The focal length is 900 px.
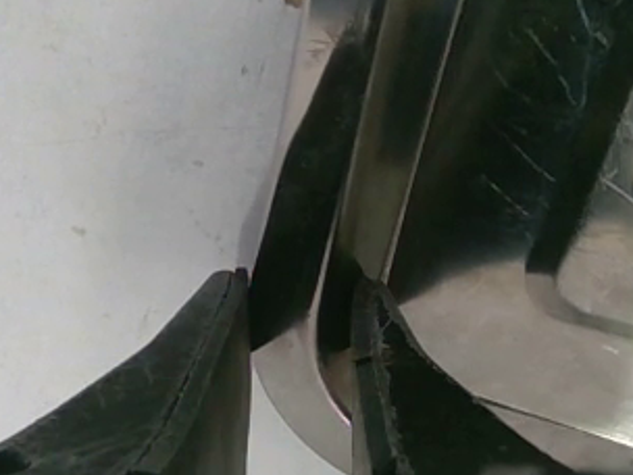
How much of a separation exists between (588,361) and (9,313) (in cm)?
10.9

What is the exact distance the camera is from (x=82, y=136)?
0.492ft

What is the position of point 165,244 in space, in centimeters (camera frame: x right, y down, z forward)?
(-2.6, 0.1, 15.8)

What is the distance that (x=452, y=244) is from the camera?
0.144 meters

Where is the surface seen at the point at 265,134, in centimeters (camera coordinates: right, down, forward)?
(-0.8, -1.6, 14.1)

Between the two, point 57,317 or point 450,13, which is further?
point 57,317

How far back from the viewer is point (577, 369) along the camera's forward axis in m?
0.153

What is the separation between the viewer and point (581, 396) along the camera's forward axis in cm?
15.5

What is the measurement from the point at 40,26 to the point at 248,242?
0.159 feet

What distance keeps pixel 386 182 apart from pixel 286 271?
2.1cm

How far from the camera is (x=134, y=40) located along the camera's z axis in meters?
0.138

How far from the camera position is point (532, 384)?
6.14 inches

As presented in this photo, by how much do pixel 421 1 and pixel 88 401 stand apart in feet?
0.231

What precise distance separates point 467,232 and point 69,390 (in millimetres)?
91

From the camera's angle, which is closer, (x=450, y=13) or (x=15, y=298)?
(x=450, y=13)

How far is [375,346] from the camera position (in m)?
0.111

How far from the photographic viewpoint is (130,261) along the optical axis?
0.533 feet

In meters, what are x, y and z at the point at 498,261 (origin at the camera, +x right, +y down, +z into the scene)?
(0.029, 0.004, 0.144)

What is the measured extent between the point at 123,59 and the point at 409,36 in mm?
45

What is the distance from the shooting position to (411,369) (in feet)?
0.334
